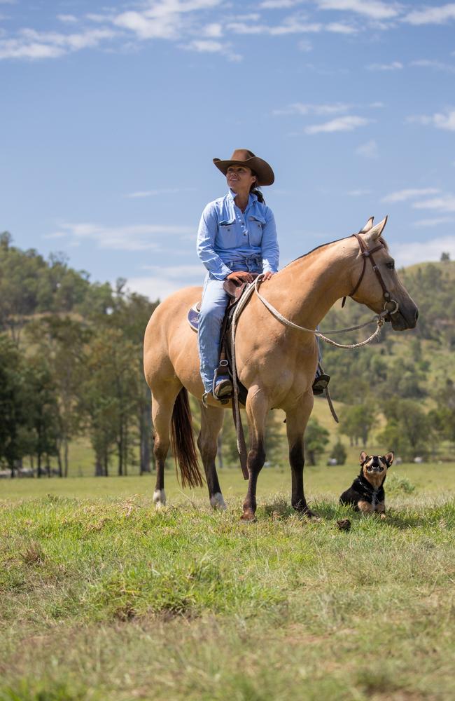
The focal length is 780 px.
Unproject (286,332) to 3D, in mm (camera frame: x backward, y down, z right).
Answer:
(-8555, -195, 647)

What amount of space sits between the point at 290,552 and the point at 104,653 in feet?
8.88

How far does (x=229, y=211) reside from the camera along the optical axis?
9.77 meters

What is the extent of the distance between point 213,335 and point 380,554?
360 centimetres

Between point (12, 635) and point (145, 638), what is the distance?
1.17m

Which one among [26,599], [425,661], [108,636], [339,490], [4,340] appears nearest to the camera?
[425,661]

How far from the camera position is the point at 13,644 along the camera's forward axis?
501cm

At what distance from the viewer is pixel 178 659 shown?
13.9 ft

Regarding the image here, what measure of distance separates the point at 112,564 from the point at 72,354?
192ft

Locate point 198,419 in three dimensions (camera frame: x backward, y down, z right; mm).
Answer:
(-71438, 6300, -2654)

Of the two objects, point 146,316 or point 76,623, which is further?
point 146,316

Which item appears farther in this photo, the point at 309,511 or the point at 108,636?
the point at 309,511

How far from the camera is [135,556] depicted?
6852 millimetres

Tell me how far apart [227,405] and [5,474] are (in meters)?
56.9

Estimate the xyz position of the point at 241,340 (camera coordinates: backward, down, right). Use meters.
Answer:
(-8.89, -0.12, 0.16)

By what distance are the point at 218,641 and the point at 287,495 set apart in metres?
7.06

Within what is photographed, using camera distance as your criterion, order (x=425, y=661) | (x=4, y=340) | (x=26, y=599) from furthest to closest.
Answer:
(x=4, y=340) → (x=26, y=599) → (x=425, y=661)

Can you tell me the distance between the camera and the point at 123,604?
18.3 ft

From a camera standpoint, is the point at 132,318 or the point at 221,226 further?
the point at 132,318

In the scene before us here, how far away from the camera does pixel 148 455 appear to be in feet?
200

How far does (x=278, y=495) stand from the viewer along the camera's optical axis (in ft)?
37.8

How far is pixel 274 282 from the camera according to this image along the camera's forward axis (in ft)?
29.6

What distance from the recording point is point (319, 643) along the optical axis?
446 centimetres
